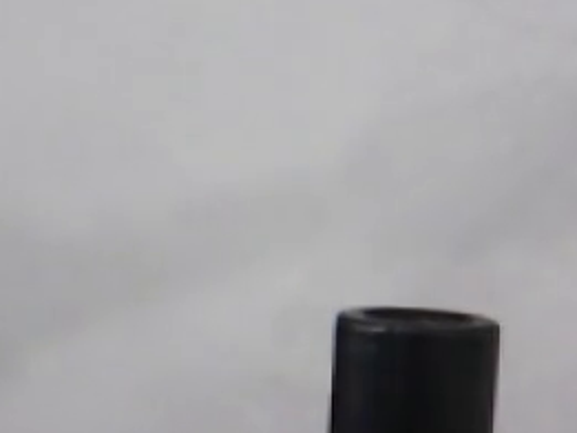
Which sits further from the lens, point (317, 310) or the sleeve near (414, 416)?
Point (317, 310) is more distant.

Which is nearest the camera out of point (354, 414) and point (447, 133)?
Point (354, 414) is in front.

How far does the camera sit from point (429, 177), in inches?
Depth: 16.8 inches.

How far back from the lens is point (116, 177), in inches?
Point (116, 177) sits about 19.1 inches away.

What is the distance between the camera and point (334, 202), in inches?
About 17.2 inches from the camera.

Next, the distance between the sleeve near (414, 416) and point (116, 177). (in inches)
Best guess: 15.2 inches.

What is the direct line distance between point (317, 310) and point (447, 133), in inches?
It's about 3.6 inches.

